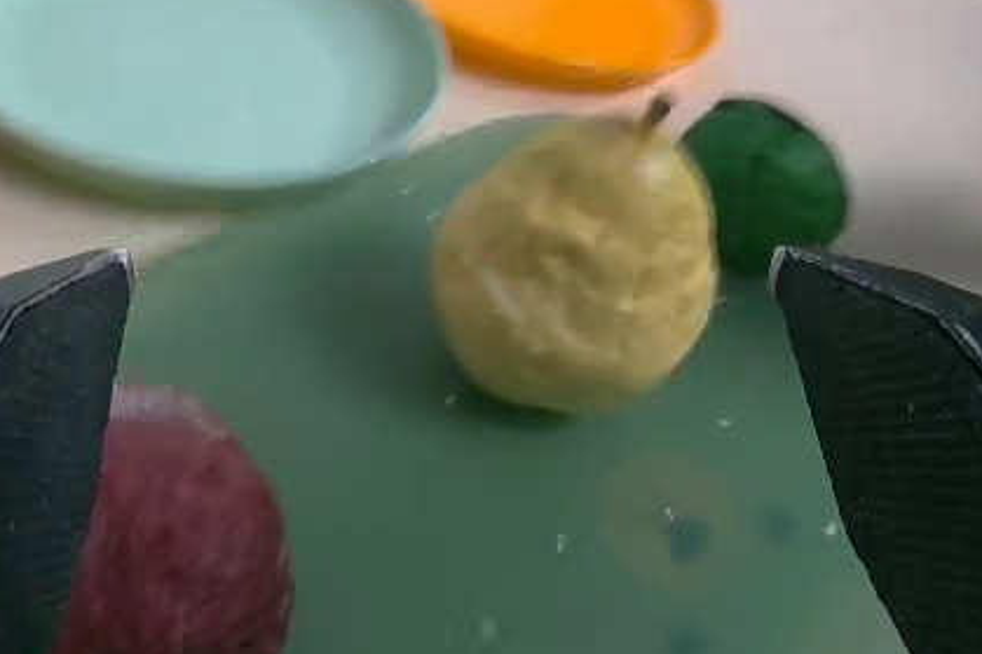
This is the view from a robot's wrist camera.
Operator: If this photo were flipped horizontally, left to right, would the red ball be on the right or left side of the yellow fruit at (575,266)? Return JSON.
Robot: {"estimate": "right"}
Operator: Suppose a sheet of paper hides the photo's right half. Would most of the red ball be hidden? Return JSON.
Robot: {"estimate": "no"}
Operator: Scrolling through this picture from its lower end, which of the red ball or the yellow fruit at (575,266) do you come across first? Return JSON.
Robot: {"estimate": "the red ball"}
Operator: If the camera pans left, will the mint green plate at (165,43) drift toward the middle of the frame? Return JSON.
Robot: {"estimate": "yes"}
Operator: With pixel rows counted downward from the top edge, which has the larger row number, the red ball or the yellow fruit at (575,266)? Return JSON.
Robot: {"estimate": "the red ball"}
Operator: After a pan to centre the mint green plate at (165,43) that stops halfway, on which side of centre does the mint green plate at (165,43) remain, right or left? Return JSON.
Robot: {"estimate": "left"}
